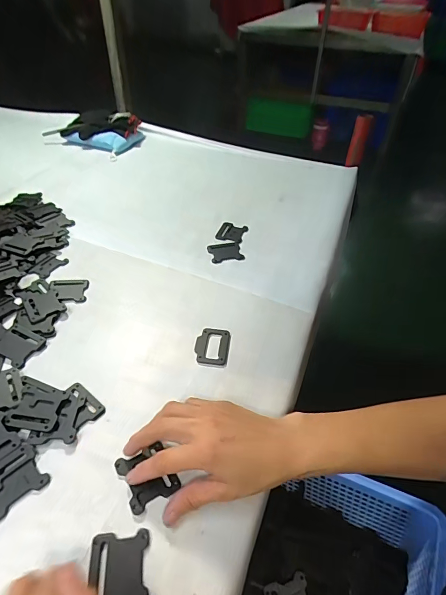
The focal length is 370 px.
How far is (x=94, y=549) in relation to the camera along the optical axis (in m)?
0.28

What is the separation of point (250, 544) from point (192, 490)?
2.56 inches

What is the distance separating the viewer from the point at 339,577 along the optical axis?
0.38 metres

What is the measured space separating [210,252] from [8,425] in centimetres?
35.1

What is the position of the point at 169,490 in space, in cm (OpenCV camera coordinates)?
(-4.6, 16.5, 31.3)

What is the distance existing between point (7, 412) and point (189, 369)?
0.603ft

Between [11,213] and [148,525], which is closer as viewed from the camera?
[148,525]

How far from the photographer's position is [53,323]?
45.5cm

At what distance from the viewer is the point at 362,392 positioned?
3.843 ft

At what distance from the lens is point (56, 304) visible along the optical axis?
1.540 ft

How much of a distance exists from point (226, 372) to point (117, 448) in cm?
13.4

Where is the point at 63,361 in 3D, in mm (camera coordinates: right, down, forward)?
(-181, 73, 415)

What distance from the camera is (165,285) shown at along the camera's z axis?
0.51 metres

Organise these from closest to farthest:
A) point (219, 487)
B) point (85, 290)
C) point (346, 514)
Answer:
1. point (219, 487)
2. point (346, 514)
3. point (85, 290)

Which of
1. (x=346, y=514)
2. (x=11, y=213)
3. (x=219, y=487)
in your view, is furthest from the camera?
(x=11, y=213)

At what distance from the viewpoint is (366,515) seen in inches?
16.15

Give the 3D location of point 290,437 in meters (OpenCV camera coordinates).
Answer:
(0.055, 0.115, 0.298)

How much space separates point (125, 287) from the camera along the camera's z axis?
1.653 ft

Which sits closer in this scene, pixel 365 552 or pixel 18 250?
pixel 365 552

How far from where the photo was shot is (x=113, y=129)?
2.894ft

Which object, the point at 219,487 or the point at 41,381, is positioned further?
the point at 41,381

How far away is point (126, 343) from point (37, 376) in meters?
0.10

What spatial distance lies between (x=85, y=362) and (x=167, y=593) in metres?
0.24
